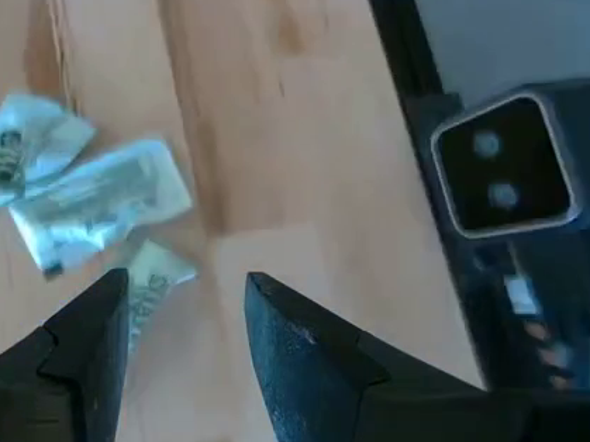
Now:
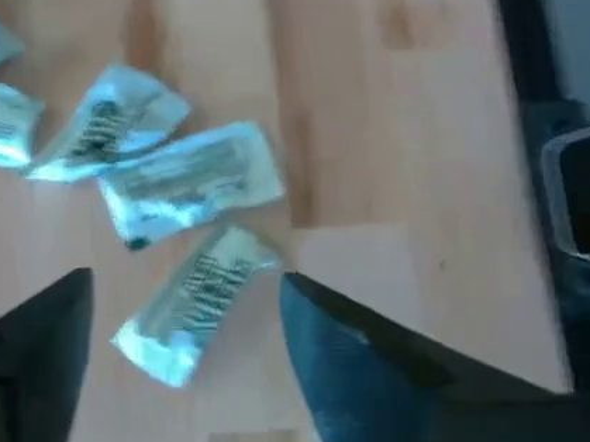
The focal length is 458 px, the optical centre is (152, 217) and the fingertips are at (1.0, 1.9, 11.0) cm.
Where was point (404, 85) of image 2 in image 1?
[299, 89]
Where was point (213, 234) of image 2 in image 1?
[128, 253]
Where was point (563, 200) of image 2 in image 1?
[446, 183]
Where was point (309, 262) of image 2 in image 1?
[225, 270]
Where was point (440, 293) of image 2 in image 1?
[358, 287]
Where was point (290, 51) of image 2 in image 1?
[189, 65]
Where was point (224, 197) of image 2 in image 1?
[135, 215]
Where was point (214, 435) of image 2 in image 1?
out of view
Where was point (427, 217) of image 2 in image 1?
[333, 215]
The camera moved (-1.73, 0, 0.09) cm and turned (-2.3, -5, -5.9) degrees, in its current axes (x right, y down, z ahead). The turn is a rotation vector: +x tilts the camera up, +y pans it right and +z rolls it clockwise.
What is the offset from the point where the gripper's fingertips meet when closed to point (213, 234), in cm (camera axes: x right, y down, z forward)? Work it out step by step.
Same point in image 1: (128, 253)
Lens distortion: small
Without the rotation = (128, 253) rotated by (2.3, 5, 5.9) degrees = (165, 234)
Parallax in x = 165 − 213 = -48 px
Pixels from centre = 165 − 152 = 13 px
Depth = (focal length × move right − pixels from centre × move ahead) / parallax = (458 × (-1.73) − 13 × 0.09) / (-48) = (-792.34 − 1.17) / (-48) = -793.51 / (-48) = 16.5 cm
Right of the camera = (x − centre x) × depth / focal length = (213 − 152) × 16.5 / 458 = 2.2 cm
Down from the camera = (y − centre y) × depth / focal length = (234 − 217) × 16.5 / 458 = 0.6 cm
Offset = (right, down, depth) − fingertips = (2.2, 0.6, 16.5) − (1.0, 1.9, 11.0) = (1.2, -1.3, 5.5) cm
Between the fingers? no
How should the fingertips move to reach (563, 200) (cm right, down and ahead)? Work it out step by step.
Same point in image 1: (446, 183)
Lens distortion: small
Without the rotation = (446, 183) rotated by (2.3, 5, 5.9) degrees = (510, 196)
Parallax in x = 510 − 563 = -53 px
Pixels from centre = 510 − 152 = 358 px
Depth = (focal length × move right − pixels from centre × move ahead) / parallax = (458 × (-1.73) − 358 × 0.09) / (-53) = (-792.34 − 32.22) / (-53) = -824.56 / (-53) = 15.6 cm
Right of the camera ≈ 14.2 cm
Down from the camera ≈ -0.6 cm
Offset = (right, down, depth) − fingertips = (14.2, -0.6, 15.6) − (1.0, 1.9, 11.0) = (13.2, -2.5, 4.6) cm
Between the fingers? no
